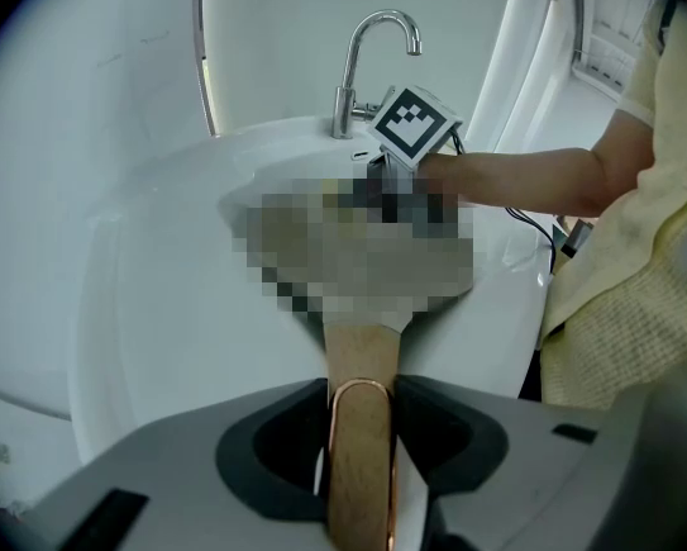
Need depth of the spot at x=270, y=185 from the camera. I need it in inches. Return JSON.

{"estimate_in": 11.2}

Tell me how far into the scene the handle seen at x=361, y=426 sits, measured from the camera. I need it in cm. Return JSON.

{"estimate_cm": 7.4}

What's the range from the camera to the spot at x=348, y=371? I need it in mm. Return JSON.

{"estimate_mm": 99}

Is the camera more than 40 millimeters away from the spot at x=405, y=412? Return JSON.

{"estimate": true}

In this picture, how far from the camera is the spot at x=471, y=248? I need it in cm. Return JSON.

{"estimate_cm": 23.0}

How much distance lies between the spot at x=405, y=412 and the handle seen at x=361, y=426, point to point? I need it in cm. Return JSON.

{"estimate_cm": 2.2}

